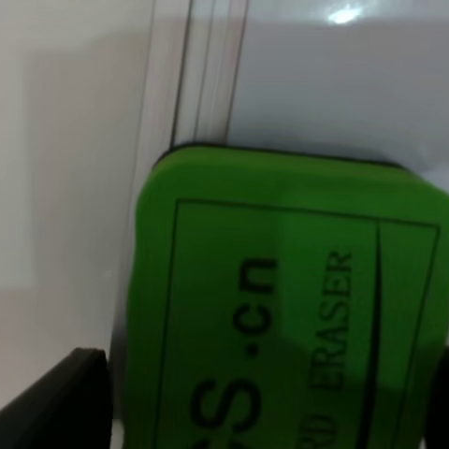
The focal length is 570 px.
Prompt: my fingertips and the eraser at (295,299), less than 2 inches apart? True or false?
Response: True.

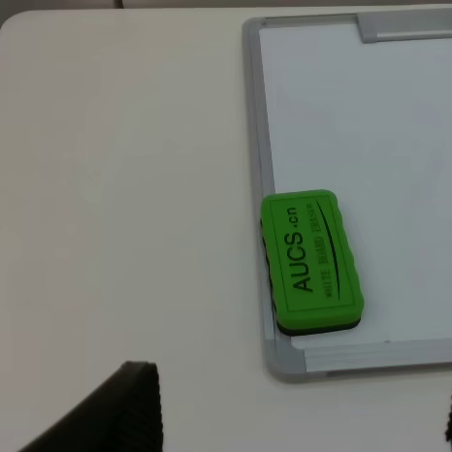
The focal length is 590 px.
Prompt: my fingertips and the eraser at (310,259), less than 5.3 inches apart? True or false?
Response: False.

